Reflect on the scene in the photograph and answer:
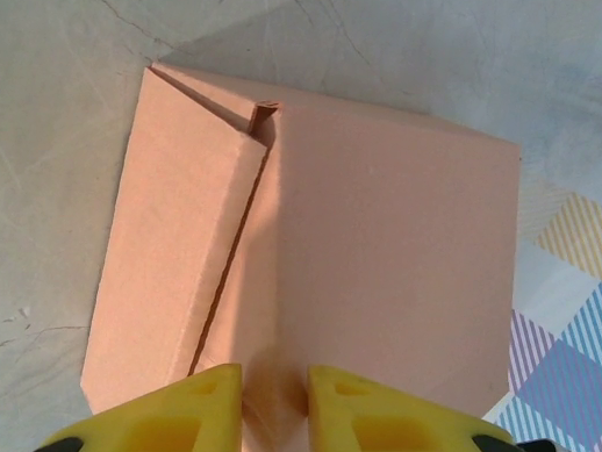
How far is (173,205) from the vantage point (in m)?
0.095

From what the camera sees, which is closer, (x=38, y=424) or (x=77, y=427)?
(x=77, y=427)

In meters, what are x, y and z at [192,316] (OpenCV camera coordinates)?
(-0.023, 0.019, 0.096)

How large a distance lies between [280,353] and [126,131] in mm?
64

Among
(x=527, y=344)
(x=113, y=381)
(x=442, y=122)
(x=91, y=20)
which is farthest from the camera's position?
(x=527, y=344)

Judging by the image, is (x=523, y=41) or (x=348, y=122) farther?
(x=523, y=41)

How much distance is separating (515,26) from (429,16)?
8.1 cm

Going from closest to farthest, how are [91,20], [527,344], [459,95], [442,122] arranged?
[91,20]
[442,122]
[459,95]
[527,344]

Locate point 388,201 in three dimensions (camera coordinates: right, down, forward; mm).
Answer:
(21, -6, 111)

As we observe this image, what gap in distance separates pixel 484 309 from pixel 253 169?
0.387 feet

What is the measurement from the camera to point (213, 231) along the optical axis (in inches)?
3.44

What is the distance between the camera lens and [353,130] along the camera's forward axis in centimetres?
9.6

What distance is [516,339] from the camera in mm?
599

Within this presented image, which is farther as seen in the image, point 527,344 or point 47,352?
point 527,344

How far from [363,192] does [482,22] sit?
14.4 centimetres

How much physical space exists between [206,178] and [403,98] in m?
0.125

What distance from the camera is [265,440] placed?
3.53 inches

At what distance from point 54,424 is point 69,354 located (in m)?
0.030

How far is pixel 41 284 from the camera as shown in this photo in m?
0.112

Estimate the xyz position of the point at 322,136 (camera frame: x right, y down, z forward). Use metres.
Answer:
(0.004, -0.017, 0.089)

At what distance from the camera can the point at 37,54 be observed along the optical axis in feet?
0.279

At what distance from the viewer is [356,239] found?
10.3cm

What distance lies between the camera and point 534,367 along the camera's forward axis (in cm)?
58.2
